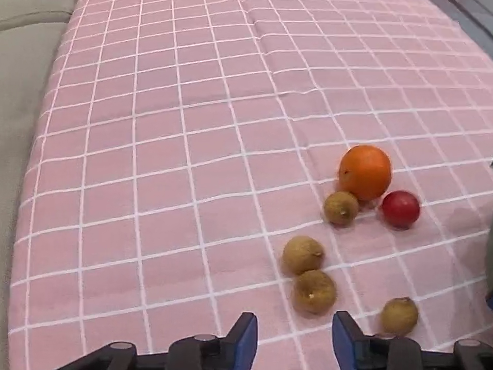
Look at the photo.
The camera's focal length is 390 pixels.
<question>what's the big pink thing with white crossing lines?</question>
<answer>it's a checked cloth spread over the surface.</answer>
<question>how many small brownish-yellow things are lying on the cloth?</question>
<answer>four of them</answer>
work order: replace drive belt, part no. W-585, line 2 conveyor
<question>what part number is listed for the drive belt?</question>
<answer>the drive belt's part number is W-585.</answer>
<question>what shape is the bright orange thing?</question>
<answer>round, like a ball</answer>
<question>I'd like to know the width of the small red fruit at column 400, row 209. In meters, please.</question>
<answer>0.032 m</answer>
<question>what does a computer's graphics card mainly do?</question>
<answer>renders images for the screen</answer>
